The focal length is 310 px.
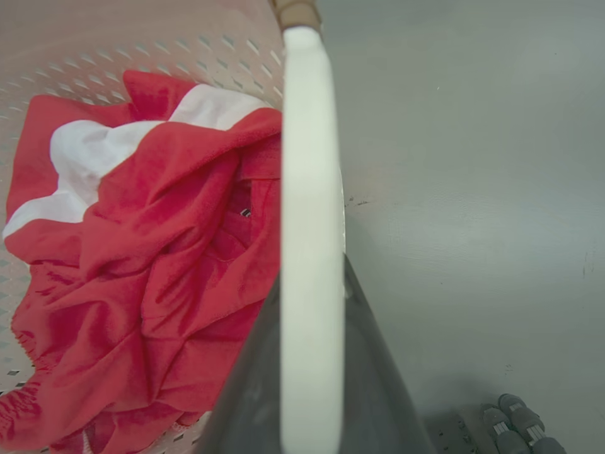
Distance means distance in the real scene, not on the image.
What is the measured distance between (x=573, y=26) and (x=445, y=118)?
168 mm

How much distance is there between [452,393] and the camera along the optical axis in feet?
1.024

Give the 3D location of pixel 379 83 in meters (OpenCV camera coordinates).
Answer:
(0.088, -0.163, 0.362)

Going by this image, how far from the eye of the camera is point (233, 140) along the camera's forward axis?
0.549 feet

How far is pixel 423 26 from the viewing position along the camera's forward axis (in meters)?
0.346

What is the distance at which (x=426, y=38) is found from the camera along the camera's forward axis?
34.6 centimetres

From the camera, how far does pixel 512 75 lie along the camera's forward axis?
1.067 feet

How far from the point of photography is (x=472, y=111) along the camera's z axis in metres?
0.333

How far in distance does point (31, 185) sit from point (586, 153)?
1.557 ft

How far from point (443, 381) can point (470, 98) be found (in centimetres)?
31.0

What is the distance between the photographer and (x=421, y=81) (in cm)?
34.9

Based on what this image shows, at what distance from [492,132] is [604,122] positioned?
112mm

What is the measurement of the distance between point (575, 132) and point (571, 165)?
0.035 m

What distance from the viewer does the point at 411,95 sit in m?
0.350

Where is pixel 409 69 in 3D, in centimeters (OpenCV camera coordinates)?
(12.0, -17.6, 35.2)

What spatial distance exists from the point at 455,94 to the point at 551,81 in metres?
0.102

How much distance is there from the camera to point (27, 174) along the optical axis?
0.213 m

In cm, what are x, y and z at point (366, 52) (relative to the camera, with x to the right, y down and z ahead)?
(7.3, -19.6, 36.1)
